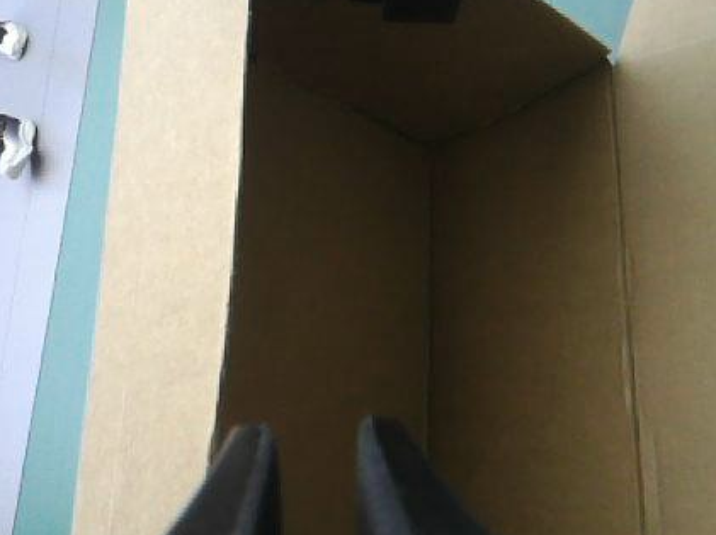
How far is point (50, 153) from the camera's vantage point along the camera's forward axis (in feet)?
8.82

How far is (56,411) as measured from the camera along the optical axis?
664 mm

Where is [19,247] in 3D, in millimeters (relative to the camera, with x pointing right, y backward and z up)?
(-1089, -2655, 66)

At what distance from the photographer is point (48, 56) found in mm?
2874

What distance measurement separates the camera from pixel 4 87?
303.4 centimetres

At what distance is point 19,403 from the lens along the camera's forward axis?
2.41 meters

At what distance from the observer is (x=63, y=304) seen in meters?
0.70

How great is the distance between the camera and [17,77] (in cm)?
298.4

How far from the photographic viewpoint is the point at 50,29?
2920mm

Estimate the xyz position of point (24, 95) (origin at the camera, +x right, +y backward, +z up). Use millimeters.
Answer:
(-1177, -2918, 608)

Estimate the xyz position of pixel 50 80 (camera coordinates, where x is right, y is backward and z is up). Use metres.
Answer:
(-1.053, -2.829, 0.641)

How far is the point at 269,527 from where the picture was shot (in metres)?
0.10
